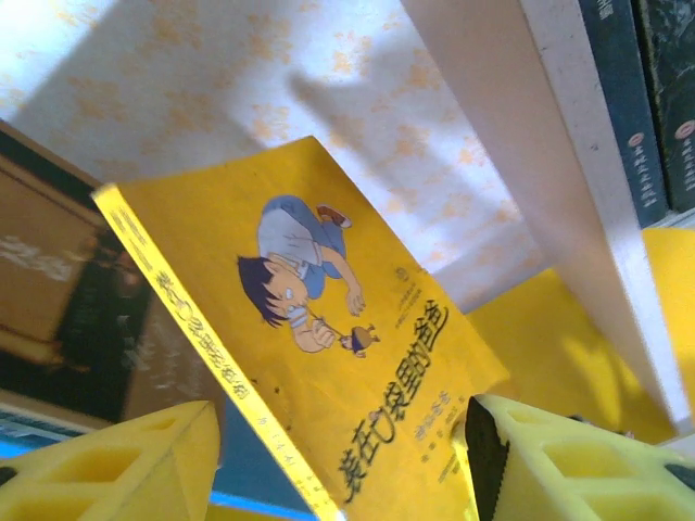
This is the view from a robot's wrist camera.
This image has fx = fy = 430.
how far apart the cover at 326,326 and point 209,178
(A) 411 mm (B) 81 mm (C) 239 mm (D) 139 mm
(B)
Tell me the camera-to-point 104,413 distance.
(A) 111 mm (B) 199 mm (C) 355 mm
(B)
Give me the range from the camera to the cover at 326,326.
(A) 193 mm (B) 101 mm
(A)
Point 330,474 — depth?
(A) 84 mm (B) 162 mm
(B)
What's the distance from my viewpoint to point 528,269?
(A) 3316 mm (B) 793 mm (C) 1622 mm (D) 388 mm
(B)
